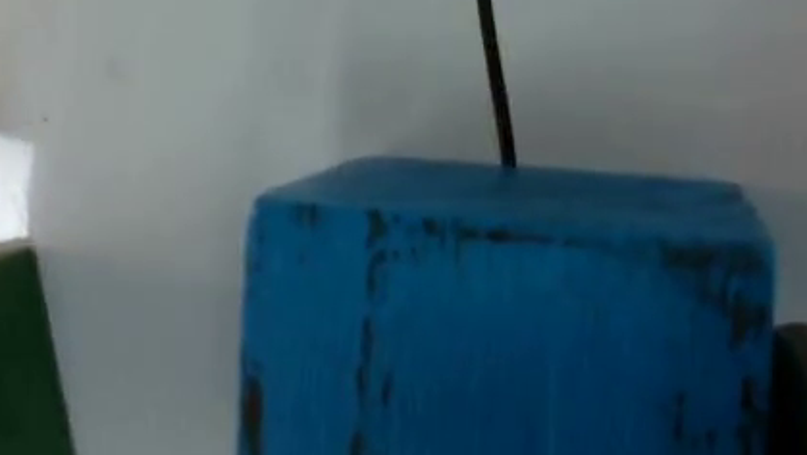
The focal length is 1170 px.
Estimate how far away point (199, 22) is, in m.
0.18
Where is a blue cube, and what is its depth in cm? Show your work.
Position in the image: (488, 344)
Endpoints: (245, 340), (771, 340)
Span in the image = 771 − 245 = 526 px
Actual span ≈ 4.8 cm
Distance from the camera = focal length × actual span / span in the image = 1170 × 4.8 / 526 = 10.7 cm
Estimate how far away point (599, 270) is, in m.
0.10
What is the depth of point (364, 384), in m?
0.11
